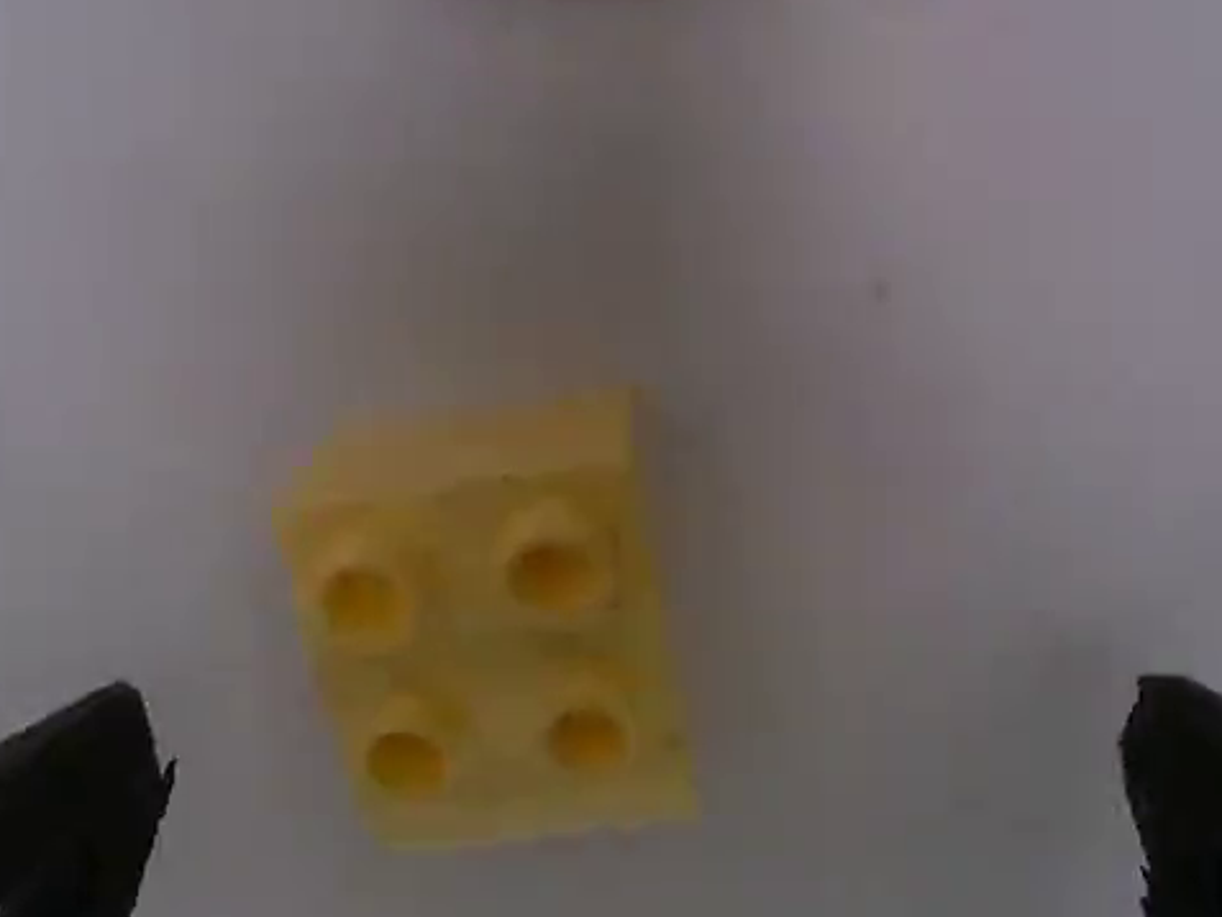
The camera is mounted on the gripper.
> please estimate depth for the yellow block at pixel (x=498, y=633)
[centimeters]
The depth is 8.8cm.
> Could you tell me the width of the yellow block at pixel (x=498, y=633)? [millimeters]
Approximately 32mm.
